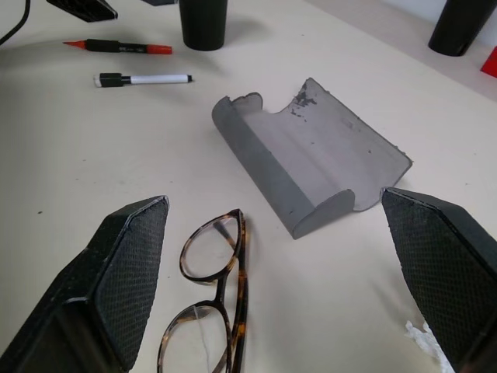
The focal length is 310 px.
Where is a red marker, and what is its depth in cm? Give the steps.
Location: (120, 47)
Edges: (63, 43), (171, 50)
Span in the image = sqrt((171 - 63)**2 + (50 - 43)**2) = 108 px
Real span ~ 14.9 cm
Distance from the camera = focal length * real span / span in the image = 310 * 14.9 / 108 = 42.8 cm
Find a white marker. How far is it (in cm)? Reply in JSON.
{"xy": [143, 80], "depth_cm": 36.0}
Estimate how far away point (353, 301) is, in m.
0.20
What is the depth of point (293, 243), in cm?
23.1
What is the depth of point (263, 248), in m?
0.23
